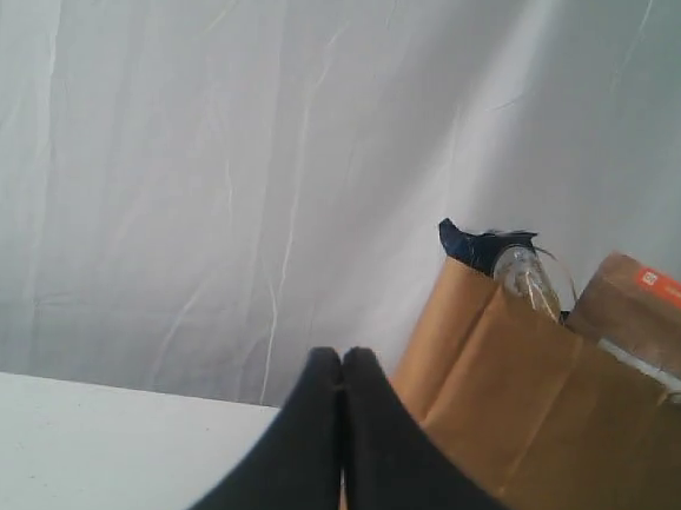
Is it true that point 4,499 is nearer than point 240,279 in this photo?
Yes

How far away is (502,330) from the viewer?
0.419m

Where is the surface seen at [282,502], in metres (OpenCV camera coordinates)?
(-0.007, 0.028, 0.067)

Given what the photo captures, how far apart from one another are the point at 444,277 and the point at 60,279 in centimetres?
53.9

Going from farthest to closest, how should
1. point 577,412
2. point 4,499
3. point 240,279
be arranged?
point 240,279, point 4,499, point 577,412

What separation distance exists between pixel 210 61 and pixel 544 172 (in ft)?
1.529

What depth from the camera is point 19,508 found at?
466mm

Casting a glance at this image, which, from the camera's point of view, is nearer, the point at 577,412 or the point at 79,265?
the point at 577,412

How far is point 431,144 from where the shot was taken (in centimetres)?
78.2

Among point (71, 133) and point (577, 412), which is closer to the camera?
point (577, 412)

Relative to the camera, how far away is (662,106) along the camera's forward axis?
31.34 inches

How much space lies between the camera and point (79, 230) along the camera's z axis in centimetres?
74.6

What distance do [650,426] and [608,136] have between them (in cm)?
48.5

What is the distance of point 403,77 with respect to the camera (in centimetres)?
76.6

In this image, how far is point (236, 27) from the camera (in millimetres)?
727

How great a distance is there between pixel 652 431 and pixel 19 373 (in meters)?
0.730

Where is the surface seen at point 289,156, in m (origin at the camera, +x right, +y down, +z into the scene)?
(-0.068, -0.132, 0.767)

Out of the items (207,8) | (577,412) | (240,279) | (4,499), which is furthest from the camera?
(240,279)

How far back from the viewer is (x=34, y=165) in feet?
2.378

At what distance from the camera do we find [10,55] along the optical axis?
27.48 inches

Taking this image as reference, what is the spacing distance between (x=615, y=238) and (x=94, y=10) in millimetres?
746

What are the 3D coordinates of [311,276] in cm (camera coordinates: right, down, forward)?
(-4.0, 2.9, 80.1)

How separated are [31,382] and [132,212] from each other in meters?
0.232
